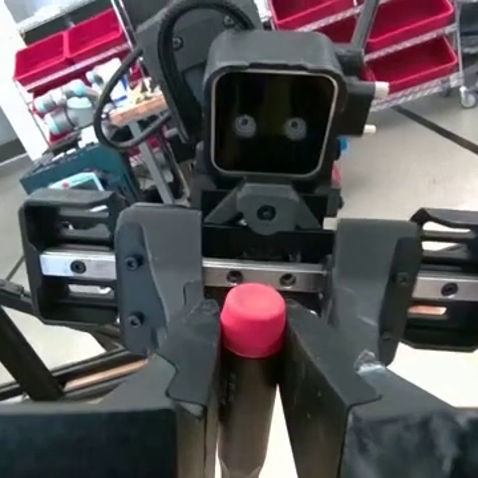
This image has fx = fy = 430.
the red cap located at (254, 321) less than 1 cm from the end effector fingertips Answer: Nope
